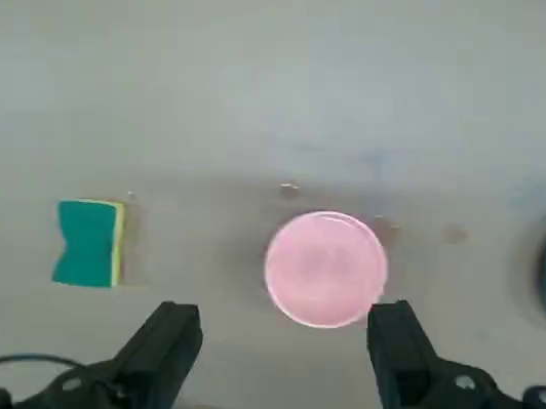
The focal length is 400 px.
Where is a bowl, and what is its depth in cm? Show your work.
Pixel: (324, 268)
Edge pixels: (264, 270), (387, 270)
Apparent size = 387 - 264 = 123 px
Physical size ≈ 13.9 cm
Distance from the camera = focal length * physical size / apparent size = 400 * 13.9 / 123 = 45.2 cm
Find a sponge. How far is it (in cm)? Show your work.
Pixel: (89, 242)
Edge pixels: (86, 286), (93, 200)
Apparent size = sqrt((93 - 86)^2 + (286 - 200)^2) = 86 px
Physical size ≈ 10.6 cm
Distance from the camera = focal length * physical size / apparent size = 400 * 10.6 / 86 = 49.3 cm
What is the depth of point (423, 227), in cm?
49.4
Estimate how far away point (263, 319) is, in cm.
50.6
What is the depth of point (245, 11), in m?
0.466
